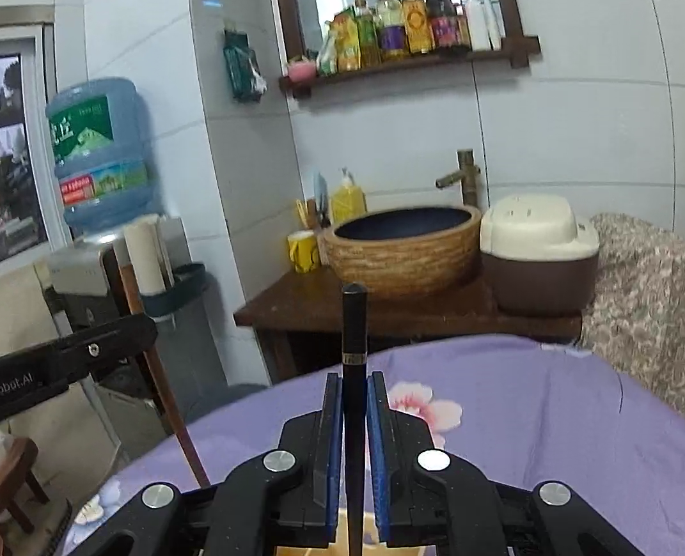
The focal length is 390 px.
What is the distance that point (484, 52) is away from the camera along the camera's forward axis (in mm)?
846

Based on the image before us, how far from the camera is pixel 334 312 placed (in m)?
0.87

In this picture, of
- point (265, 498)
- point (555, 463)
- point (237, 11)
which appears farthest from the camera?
point (237, 11)

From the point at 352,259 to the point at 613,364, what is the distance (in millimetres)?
581

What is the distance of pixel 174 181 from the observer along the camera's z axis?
0.96 meters

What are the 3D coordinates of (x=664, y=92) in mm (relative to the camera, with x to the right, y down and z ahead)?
(895, -529, 730)

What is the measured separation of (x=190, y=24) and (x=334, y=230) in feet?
2.14

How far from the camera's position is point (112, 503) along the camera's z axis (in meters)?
0.39

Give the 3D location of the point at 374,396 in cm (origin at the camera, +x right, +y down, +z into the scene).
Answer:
(0.9, 3.3, 10.7)

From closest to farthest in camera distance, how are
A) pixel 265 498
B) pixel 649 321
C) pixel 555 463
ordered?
pixel 265 498 → pixel 555 463 → pixel 649 321

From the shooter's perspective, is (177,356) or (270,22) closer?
(177,356)

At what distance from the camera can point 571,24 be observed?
77.8 centimetres

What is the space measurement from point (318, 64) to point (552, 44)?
2.202ft

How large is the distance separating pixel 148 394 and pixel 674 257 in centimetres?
124.1

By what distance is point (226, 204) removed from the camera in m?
0.95

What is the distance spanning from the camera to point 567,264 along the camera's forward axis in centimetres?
59.2

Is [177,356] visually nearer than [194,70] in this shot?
No

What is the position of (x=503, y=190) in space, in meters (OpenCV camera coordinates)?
(0.458, -0.252, 1.046)

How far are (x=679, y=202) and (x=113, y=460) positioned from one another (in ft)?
6.41

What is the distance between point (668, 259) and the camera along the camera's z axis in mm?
535

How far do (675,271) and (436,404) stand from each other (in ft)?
1.68

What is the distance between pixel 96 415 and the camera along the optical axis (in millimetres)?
1025

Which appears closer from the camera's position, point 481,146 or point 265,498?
point 265,498
